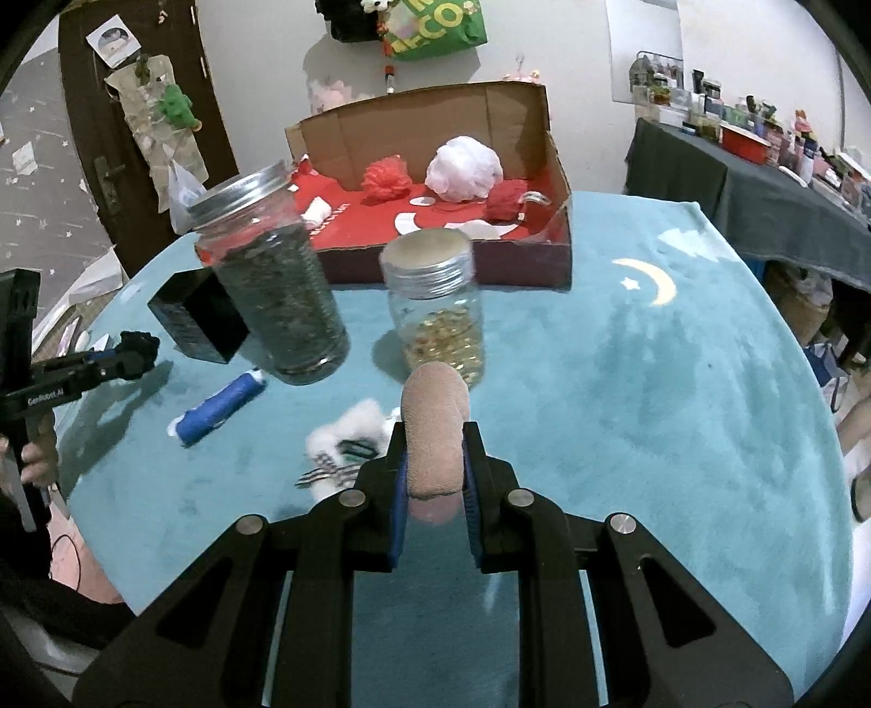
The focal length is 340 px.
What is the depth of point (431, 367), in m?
0.125
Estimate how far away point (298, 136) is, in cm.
40.5
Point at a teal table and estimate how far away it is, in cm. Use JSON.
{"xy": [680, 381], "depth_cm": 15.5}
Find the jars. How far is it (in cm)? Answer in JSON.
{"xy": [271, 284], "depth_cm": 15.5}
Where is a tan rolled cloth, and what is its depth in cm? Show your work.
Pixel: (435, 429)
Edge pixels: (407, 444), (462, 442)
Size in the image = sqrt((462 - 407)^2 + (444 - 442)^2) = 55 px
Real size ≈ 1.7 cm
Depth = focal length * real size / size in the image = 340 * 1.7 / 55 = 10.5 cm
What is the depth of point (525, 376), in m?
0.180
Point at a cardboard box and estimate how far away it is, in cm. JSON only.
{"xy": [523, 265], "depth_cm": 21.7}
